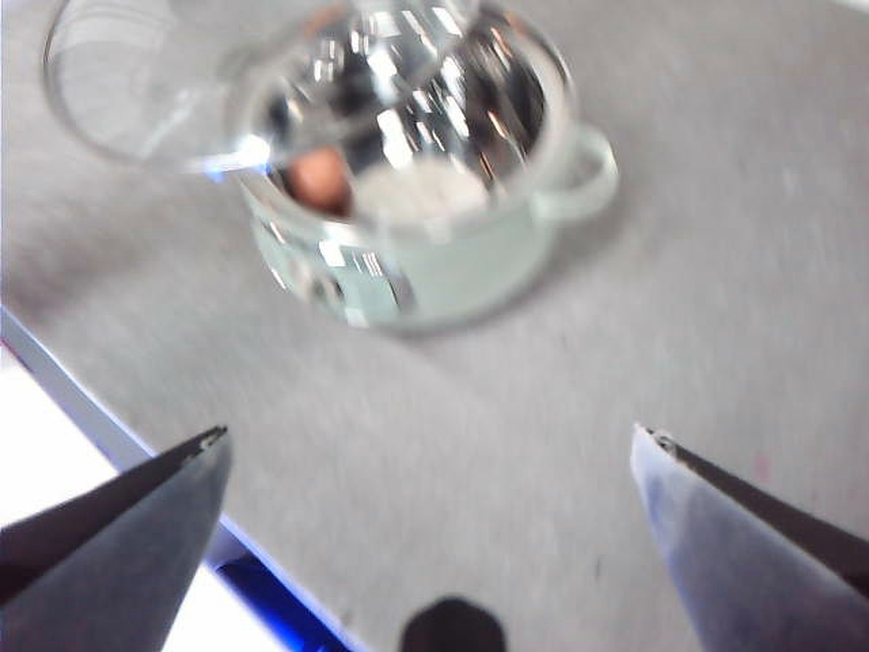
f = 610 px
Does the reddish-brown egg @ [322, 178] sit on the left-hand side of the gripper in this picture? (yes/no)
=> Yes
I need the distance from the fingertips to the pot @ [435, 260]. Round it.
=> 10 inches
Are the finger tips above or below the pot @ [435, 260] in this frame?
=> Below
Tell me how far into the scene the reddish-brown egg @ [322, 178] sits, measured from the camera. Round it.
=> 18 inches
